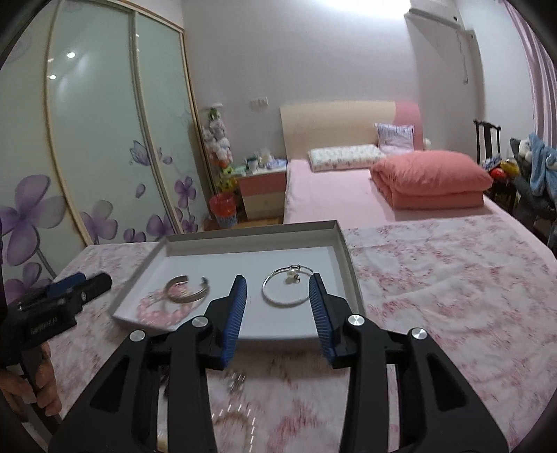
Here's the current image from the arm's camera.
Distance from camera: which is greater, the spot at pixel (221, 263) or the spot at pixel (318, 213)? Answer: the spot at pixel (318, 213)
Using depth, how far is the spot at pixel (262, 146) from the spot at pixel (387, 289)? Answer: approximately 2123 mm
Quick one: the spot at pixel (262, 146) nearer the lens than the spot at pixel (387, 289)? Answer: no
Tell me which of the spot at pixel (153, 148) and the spot at pixel (326, 159) is more distant from the lens. Answer: the spot at pixel (326, 159)
Give the depth of the spot at pixel (251, 393) relative to the camera. Answer: approximately 157 mm
